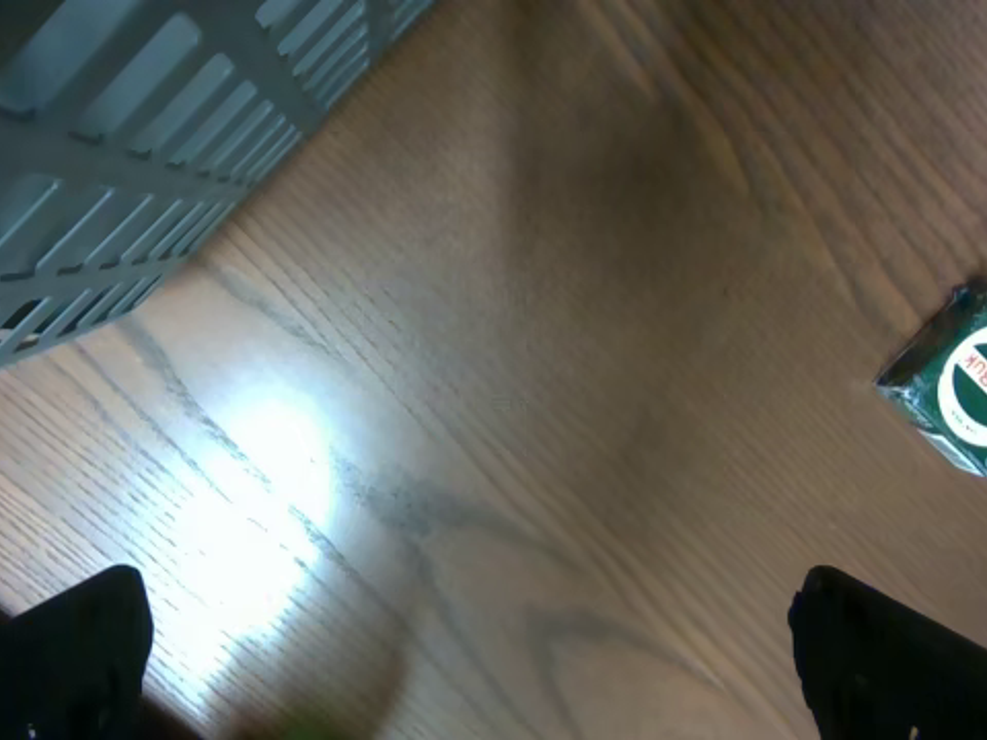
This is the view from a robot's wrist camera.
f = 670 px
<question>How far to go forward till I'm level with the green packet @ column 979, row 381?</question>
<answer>About 0.199m, forward only.</answer>
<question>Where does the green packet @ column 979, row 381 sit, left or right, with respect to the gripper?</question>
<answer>For the green packet @ column 979, row 381, it's right.</answer>
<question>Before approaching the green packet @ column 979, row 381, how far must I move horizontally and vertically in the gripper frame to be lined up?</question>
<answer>Move 0.235m to the right and 0.064m down.</answer>
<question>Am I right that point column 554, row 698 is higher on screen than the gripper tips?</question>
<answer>No.</answer>
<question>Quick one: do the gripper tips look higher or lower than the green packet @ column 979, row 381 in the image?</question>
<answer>The gripper tips are lower in the image.</answer>
